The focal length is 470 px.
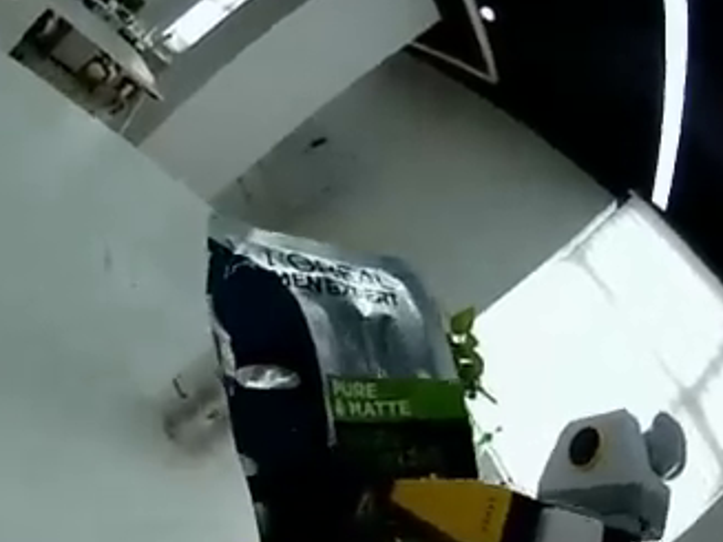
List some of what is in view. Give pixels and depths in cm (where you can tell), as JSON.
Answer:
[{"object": "flat dark sachet", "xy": [330, 392], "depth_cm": 16.6}, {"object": "clear jar", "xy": [191, 412]}]

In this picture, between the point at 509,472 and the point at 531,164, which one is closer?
the point at 509,472

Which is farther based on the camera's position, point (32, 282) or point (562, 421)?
point (562, 421)

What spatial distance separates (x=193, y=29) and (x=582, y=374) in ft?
17.039

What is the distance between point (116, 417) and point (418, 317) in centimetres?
28.7

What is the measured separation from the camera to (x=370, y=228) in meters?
3.222

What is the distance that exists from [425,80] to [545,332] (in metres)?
2.251

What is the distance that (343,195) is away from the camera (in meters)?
3.414

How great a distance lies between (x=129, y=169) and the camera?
851 millimetres

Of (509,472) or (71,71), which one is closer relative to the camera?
(509,472)

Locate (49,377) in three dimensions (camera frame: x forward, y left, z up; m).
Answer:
(0.306, 0.247, -0.081)

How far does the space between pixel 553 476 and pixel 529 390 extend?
7.978 feet

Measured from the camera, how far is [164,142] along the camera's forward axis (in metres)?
2.579

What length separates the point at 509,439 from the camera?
7.772ft

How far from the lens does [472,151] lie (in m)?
3.221

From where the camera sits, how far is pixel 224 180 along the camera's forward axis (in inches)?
118.06

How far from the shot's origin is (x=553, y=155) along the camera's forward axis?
3005 mm

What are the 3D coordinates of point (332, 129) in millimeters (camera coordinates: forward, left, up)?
(3733, 199, 1165)
